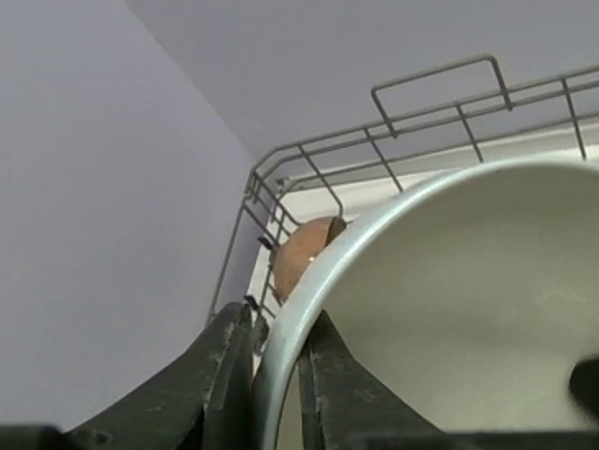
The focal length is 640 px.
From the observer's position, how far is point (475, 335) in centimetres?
17.2

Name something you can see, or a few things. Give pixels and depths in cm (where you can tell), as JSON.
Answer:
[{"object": "wire rack", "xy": [499, 104]}, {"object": "tilted pale bowl", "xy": [516, 301], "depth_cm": 16.7}, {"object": "brown bowl", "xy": [299, 255]}]

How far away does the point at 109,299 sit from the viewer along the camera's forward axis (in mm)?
722

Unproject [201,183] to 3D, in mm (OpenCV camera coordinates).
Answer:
(-133, -56, 877)

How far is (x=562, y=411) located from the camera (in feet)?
0.579

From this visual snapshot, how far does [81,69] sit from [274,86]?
24.6 cm

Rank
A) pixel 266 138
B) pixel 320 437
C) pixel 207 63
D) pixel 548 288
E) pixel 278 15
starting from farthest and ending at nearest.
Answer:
1. pixel 266 138
2. pixel 207 63
3. pixel 278 15
4. pixel 548 288
5. pixel 320 437

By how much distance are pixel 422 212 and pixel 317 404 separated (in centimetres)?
6.6

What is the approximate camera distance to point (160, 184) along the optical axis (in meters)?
0.811

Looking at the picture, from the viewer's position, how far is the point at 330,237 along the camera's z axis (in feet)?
2.231

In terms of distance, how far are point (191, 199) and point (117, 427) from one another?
79.2 cm

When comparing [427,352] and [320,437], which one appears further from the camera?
[427,352]

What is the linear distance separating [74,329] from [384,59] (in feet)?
1.531

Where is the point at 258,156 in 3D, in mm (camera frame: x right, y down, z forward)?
(-62, -102, 975)

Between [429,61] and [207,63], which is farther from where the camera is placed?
[207,63]

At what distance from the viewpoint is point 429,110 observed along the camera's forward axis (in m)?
0.745

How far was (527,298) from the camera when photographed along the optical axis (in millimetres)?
166

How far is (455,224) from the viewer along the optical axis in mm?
148
